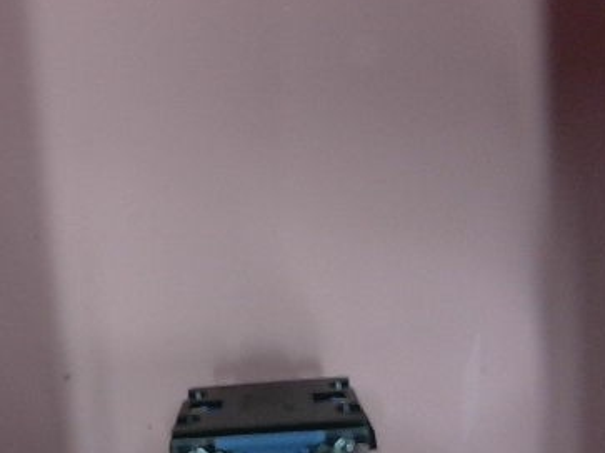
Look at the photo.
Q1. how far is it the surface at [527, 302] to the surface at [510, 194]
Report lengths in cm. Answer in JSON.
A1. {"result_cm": 2.1}

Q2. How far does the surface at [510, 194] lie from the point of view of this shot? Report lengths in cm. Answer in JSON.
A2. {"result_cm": 15.0}

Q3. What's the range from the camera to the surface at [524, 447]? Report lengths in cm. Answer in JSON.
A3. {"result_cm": 15.6}

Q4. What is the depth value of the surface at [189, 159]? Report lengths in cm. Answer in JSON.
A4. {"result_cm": 14.7}

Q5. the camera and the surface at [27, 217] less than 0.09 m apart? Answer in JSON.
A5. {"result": false}

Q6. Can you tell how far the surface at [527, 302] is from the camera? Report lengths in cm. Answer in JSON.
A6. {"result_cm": 15.2}

